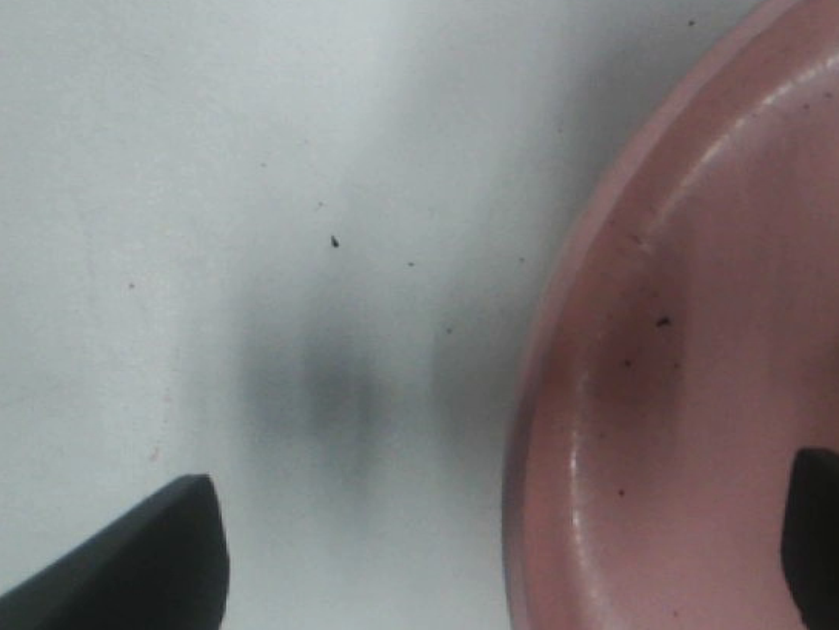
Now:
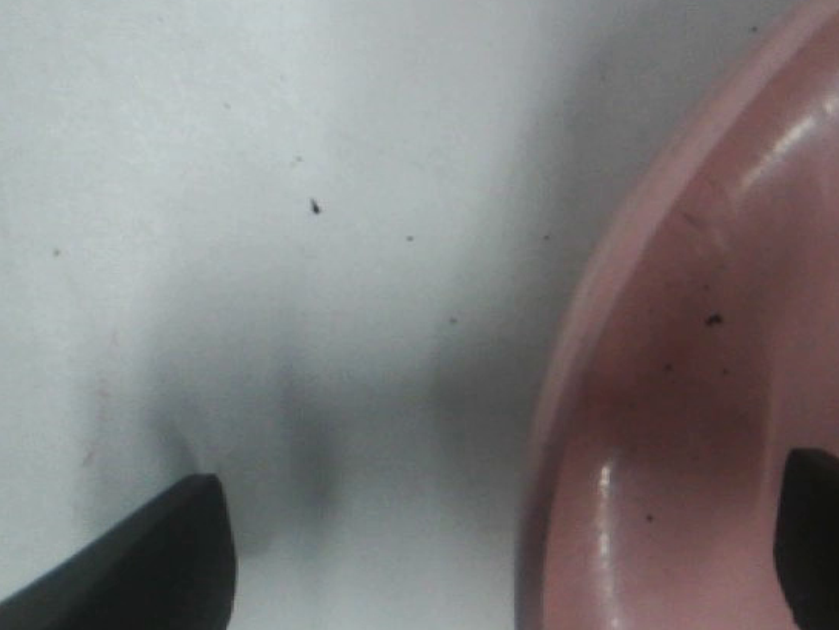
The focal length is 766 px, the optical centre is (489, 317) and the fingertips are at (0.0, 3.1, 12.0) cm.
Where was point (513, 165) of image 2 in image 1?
[492, 202]
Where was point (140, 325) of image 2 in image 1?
[197, 342]
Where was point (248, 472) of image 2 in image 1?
[285, 462]
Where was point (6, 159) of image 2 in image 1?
[93, 213]
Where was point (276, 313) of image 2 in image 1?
[305, 329]
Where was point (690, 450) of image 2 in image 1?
[652, 431]
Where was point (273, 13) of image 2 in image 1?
[299, 92]
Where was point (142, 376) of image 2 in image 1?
[198, 384]
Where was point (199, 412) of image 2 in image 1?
[244, 412]
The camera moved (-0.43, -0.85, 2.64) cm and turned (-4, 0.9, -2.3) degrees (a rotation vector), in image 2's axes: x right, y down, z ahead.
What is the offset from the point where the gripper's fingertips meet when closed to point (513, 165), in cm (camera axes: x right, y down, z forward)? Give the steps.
Same point in image 1: (492, 202)
Lens distortion: small
With the camera's turn undone = (492, 202) rotated by (4, -0.9, 2.3) degrees = (486, 147)
Parallax in x = 486 − 513 = -27 px
Pixels from centre = 486 − 489 = -3 px
Depth = (focal length × move right − pixels from centre × move ahead) / parallax = (766 × (-0.43) − (-3) × 2.64) / (-27) = (-329.38 − (-7.92)) / (-27) = -321.46 / (-27) = 11.9 cm
Right of the camera = (x − centre x) × depth / focal length = (513 − 489) × 11.9 / 766 = 0.4 cm
Down from the camera = (y − centre y) × depth / focal length = (165 − 317) × 11.9 / 766 = -2.4 cm
From the fingertips = (right, down, depth) − fingertips = (0.4, -2.4, 11.9) − (0.0, 3.1, 12.0) = (0.4, -5.5, -0.1) cm
Between the fingers? no
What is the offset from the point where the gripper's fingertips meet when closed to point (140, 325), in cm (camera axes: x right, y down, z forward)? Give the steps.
Same point in image 1: (197, 342)
Lens distortion: small
With the camera's turn undone = (197, 342) rotated by (4, -0.9, 2.3) degrees = (183, 276)
Parallax in y = 276 − 325 = -49 px
Pixels from centre = 276 − 317 = -41 px
Depth = (focal length × move down − pixels from centre × move ahead) / parallax = (766 × (-0.85) − (-41) × 2.64) / (-49) = (-651.1 − (-108.24)) / (-49) = -542.86 / (-49) = 11.1 cm
Right of the camera = (x − centre x) × depth / focal length = (140 − 489) × 11.1 / 766 = -5.1 cm
Down from the camera = (y − centre y) × depth / focal length = (325 − 317) × 11.1 / 766 = 0.1 cm
From the fingertips = (right, down, depth) − fingertips = (-5.1, 0.1, 11.1) − (0.0, 3.1, 12.0) = (-5.1, -3.0, -0.9) cm
Between the fingers? no
